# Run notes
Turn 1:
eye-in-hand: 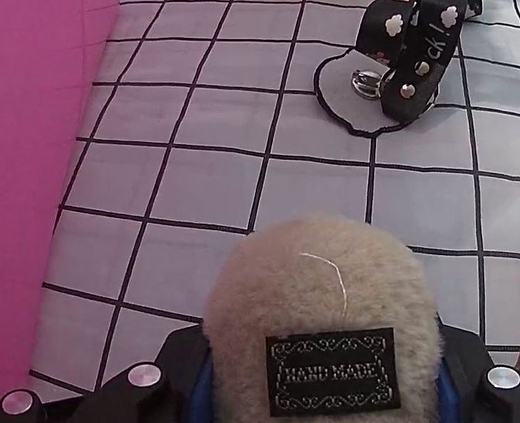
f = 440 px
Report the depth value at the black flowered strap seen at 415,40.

0.182 m

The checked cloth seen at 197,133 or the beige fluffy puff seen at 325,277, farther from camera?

the checked cloth

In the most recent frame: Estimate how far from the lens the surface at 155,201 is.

0.193 m

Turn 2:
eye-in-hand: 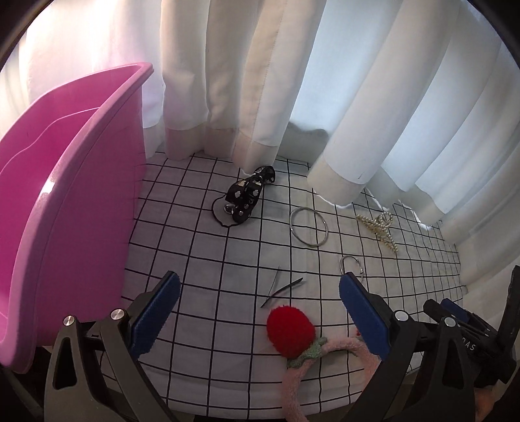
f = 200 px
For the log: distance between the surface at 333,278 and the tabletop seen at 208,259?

0.187 m

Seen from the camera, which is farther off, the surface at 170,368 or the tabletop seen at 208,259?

the tabletop seen at 208,259

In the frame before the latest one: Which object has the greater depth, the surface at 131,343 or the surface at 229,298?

the surface at 131,343

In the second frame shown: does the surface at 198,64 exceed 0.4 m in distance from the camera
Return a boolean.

false

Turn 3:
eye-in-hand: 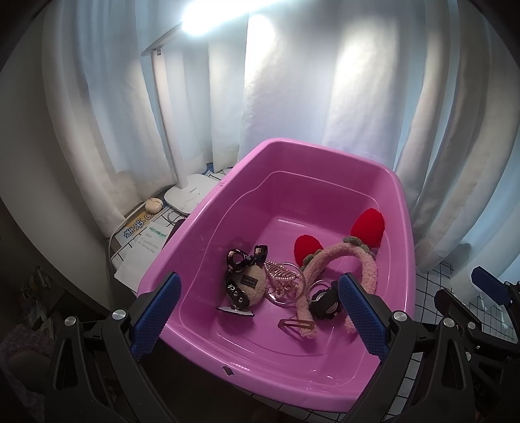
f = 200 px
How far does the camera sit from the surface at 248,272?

0.318 m

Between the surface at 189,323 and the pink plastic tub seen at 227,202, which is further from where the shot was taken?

the pink plastic tub seen at 227,202

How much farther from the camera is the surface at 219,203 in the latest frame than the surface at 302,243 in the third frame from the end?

0.149 m

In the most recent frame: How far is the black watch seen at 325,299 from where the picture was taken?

0.275 m

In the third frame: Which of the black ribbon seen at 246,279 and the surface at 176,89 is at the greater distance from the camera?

the surface at 176,89

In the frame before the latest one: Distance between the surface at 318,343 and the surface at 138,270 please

0.248 m

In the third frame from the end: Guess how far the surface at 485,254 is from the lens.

0.162 m

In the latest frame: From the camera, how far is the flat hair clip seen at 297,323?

0.273 m

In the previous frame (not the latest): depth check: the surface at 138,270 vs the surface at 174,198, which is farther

the surface at 174,198

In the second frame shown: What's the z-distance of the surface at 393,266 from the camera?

0.321 m

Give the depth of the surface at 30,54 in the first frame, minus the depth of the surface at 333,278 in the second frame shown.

-0.127 m

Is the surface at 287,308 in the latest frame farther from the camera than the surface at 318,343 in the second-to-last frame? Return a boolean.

true

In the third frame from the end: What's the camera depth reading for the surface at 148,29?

0.255 m

